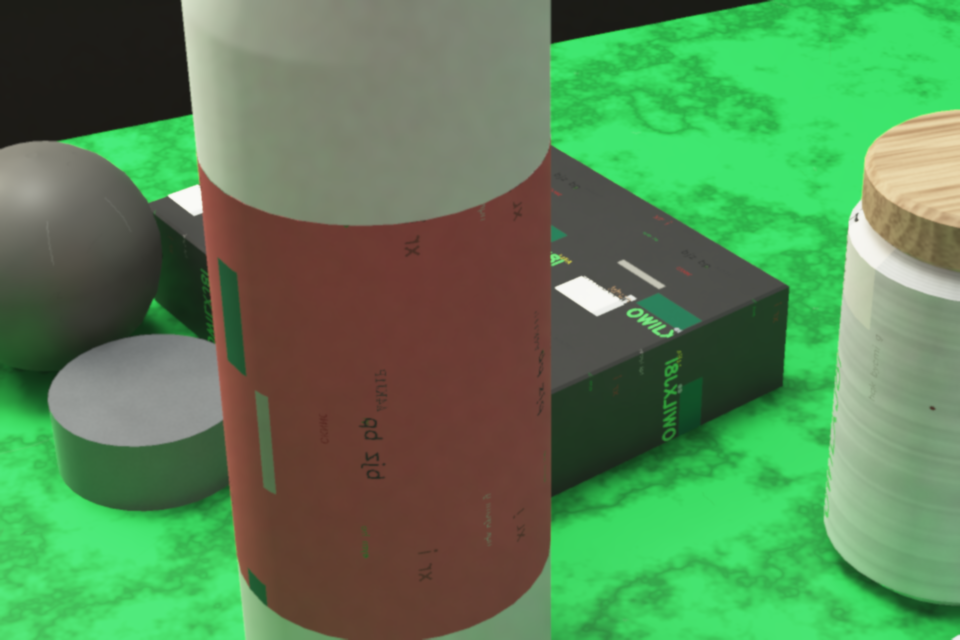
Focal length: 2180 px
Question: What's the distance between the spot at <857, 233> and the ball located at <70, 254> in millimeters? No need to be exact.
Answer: 227 millimetres

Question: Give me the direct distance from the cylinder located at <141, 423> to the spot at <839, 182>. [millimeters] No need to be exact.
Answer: 276 millimetres

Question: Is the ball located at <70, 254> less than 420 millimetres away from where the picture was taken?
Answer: No

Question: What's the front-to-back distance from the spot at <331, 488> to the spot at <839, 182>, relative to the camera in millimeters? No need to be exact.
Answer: 279 millimetres

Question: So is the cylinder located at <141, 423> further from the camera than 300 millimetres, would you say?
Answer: Yes

